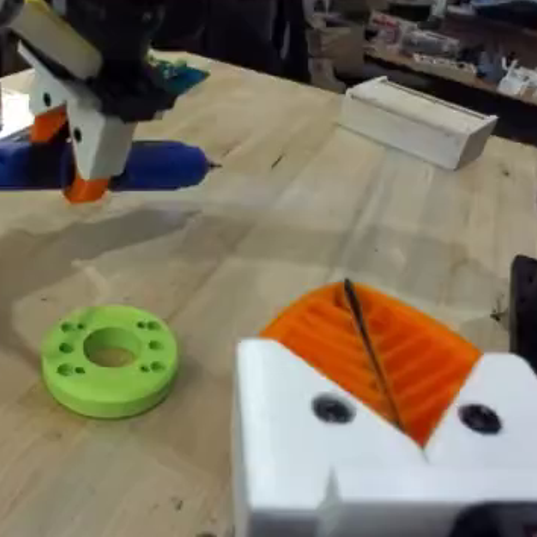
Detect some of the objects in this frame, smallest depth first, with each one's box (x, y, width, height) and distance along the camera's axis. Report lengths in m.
1. green plastic ring: [42, 305, 135, 114]; 0.372 m
2. white wooden box: [338, 77, 160, 93]; 0.712 m

